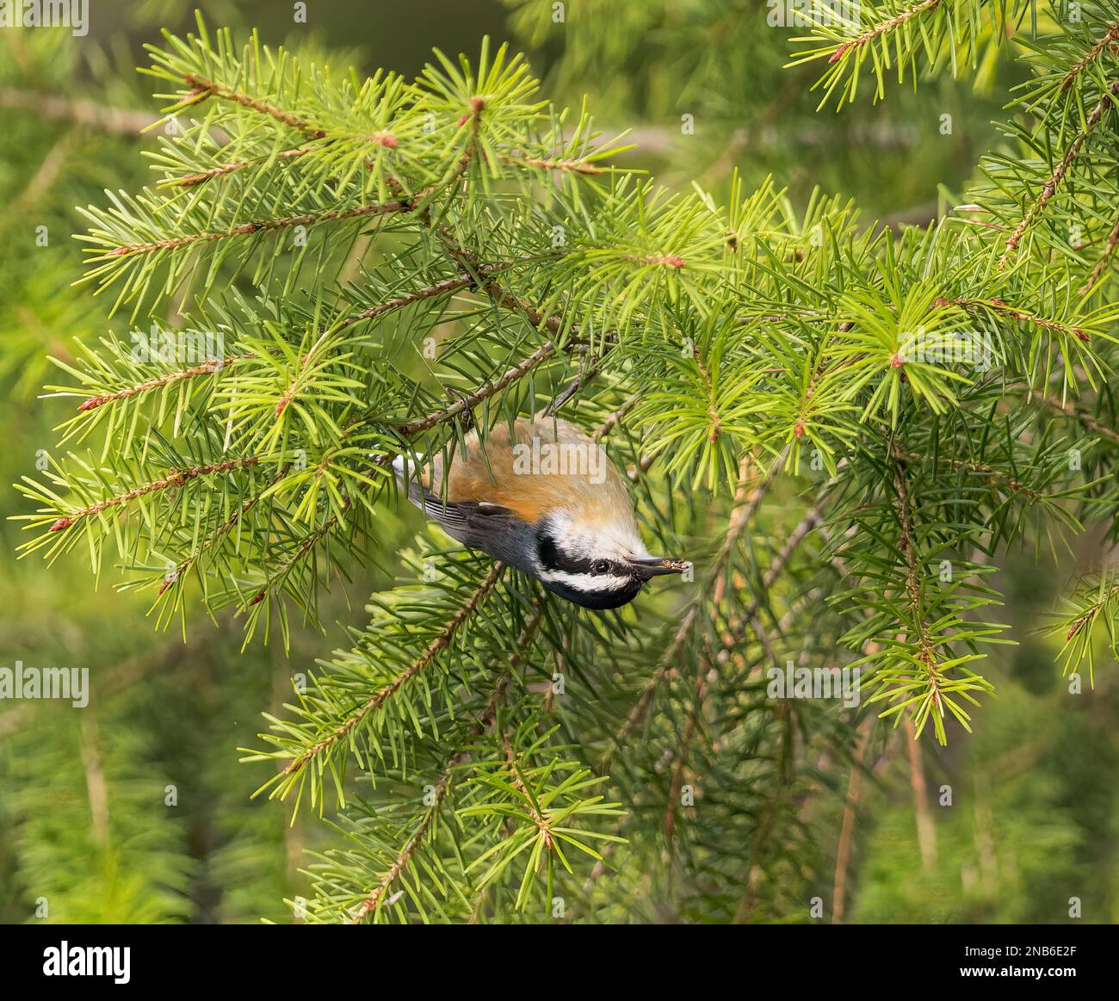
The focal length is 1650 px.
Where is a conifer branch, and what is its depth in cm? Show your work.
Pixel: (404, 675)
Opposite edges: (283, 773), (503, 571)
Span in pixels = sqrt((503 - 283)**2 + (773 - 571)**2) = 299 px
Physical span ~ 10.5 cm
Depth = focal length * physical span / span in pixels = 1650 * 10.5 / 299 = 57.9 cm
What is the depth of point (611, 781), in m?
0.625
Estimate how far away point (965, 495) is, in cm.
55.0
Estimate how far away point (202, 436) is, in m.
0.545
